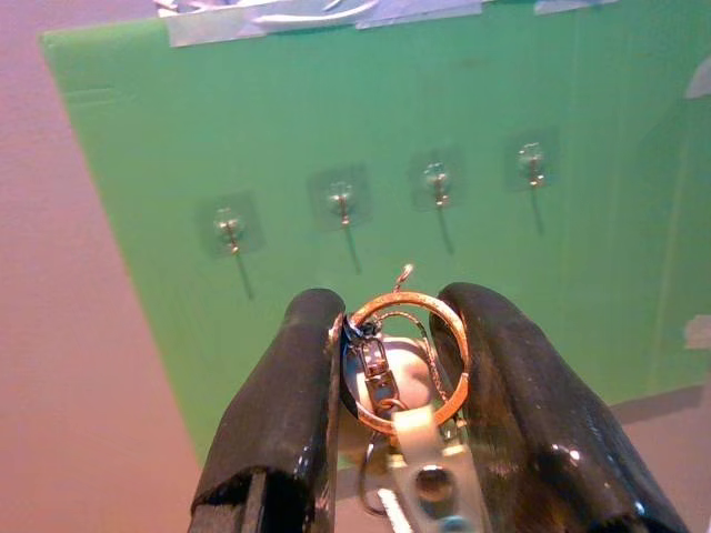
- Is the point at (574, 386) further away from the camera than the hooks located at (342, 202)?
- No
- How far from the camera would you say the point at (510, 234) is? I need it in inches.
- Around 16.7 inches
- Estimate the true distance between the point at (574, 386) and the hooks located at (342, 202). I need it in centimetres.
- Around 33.6 centimetres
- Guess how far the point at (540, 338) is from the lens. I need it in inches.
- Around 2.8 inches
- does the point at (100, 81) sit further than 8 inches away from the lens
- Yes
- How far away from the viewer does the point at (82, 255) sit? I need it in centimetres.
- Around 38.1 centimetres
